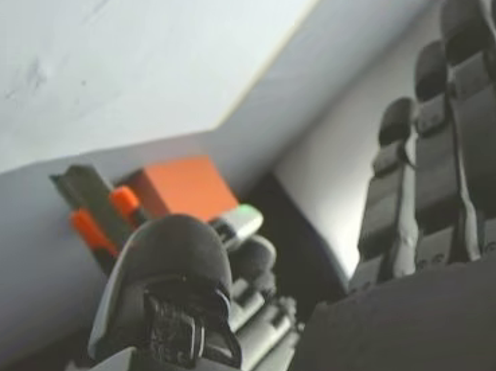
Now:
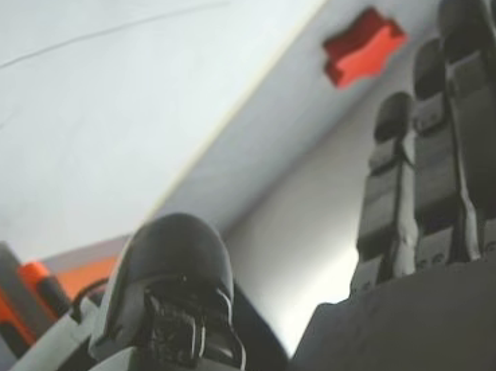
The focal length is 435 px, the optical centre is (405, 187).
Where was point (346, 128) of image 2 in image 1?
[406, 42]
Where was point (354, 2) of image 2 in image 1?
out of view
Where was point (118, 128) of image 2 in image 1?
[218, 4]
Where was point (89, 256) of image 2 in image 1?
[175, 148]
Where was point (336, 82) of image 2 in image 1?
out of view
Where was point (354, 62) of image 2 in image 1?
out of view
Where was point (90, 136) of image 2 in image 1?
[194, 9]
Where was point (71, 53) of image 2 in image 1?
out of view
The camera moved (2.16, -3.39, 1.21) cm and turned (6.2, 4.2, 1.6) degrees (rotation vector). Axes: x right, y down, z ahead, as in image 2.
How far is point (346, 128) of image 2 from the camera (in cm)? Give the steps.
In image 1: (406, 42)
Lens distortion: small
Without the rotation = (406, 42) rotated by (-6.2, -4.2, -1.6) degrees = (371, 93)
Shift in y = 93 - 128 = -35 px
Pixels from centre = 93 - 187 = -94 px
Depth = (focal length × move down - pixels from centre × move ahead) / shift = (435 × (-3.39) - (-94) × 1.21) / (-35) = (-1474.65 - (-113.74)) / (-35) = -1360.91 / (-35) = 38.9 cm
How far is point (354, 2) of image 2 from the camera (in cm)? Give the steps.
In image 1: out of view, so can't triangulate
Estimated depth ≈ 23.4 cm
